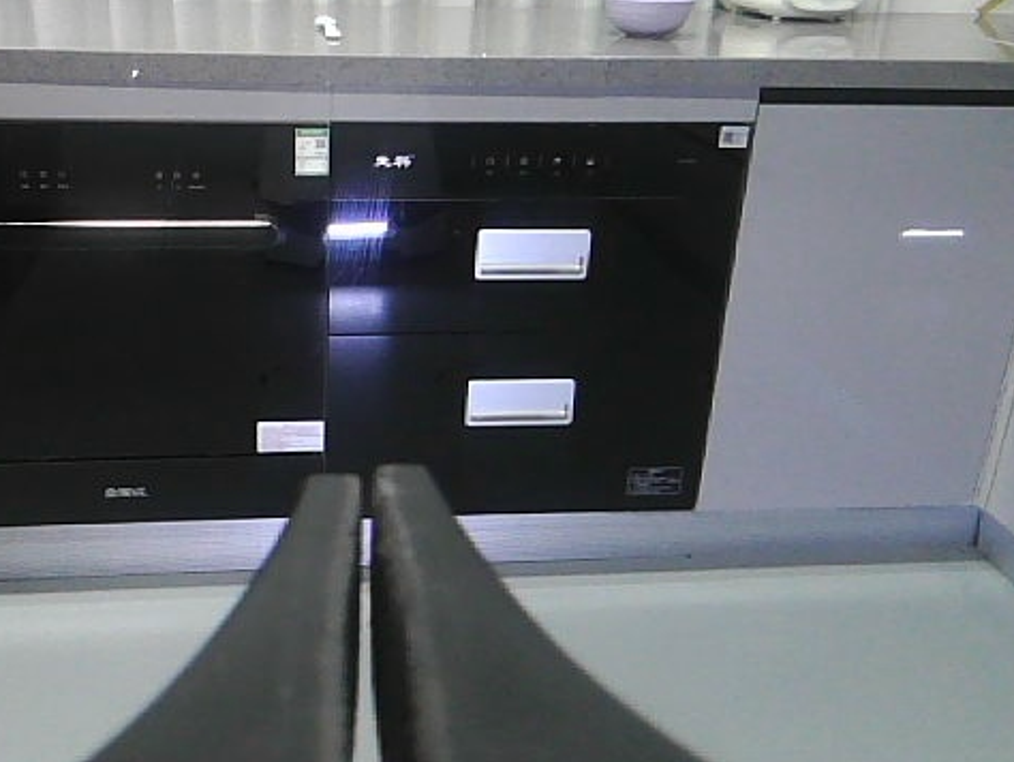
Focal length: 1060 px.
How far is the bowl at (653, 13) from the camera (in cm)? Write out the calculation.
True size ≈ 11.2 cm
Edge pixels: (608, 13), (687, 13)
Apparent size = 687 − 608 = 79 px
Depth = focal length × true size / apparent size = 1060 × 11.2 / 79 = 150.3 cm
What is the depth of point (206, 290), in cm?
146.9
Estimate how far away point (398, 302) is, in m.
1.506
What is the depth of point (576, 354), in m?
1.562
